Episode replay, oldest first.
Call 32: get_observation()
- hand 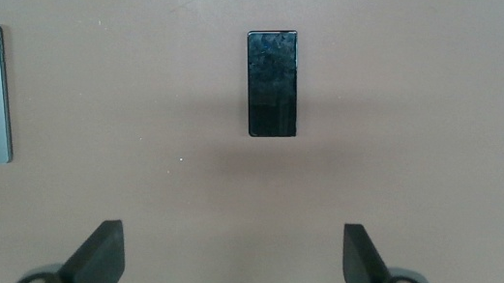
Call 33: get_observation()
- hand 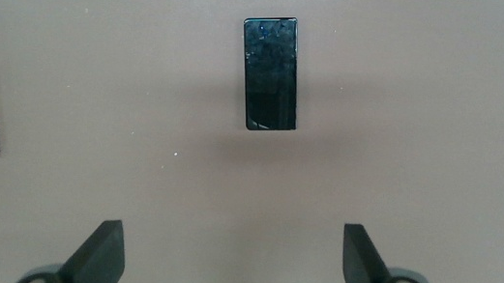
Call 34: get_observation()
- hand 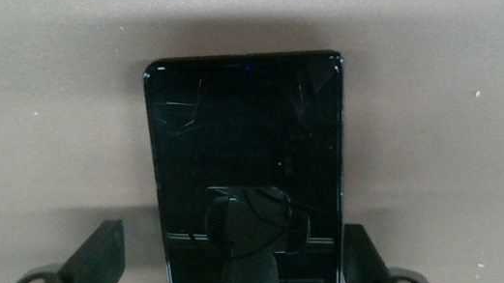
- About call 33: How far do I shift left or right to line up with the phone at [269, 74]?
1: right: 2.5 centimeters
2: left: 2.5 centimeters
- 1
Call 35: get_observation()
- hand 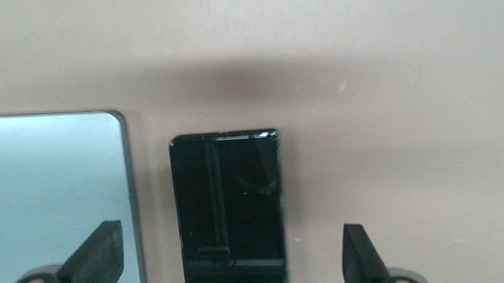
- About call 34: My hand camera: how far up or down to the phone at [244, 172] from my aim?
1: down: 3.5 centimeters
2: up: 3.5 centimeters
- 2
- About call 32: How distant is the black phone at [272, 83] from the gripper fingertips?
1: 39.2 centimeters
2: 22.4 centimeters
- 1
